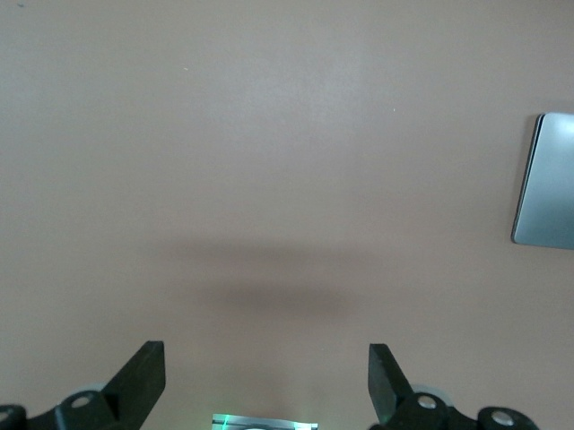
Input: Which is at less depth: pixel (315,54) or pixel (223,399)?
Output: Pixel (315,54)
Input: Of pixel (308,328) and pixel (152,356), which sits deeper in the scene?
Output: Pixel (308,328)
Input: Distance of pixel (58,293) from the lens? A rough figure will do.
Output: Around 59 cm
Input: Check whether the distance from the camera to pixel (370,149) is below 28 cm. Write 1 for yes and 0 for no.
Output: 0
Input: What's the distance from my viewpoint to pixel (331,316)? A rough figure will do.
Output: Around 60 cm
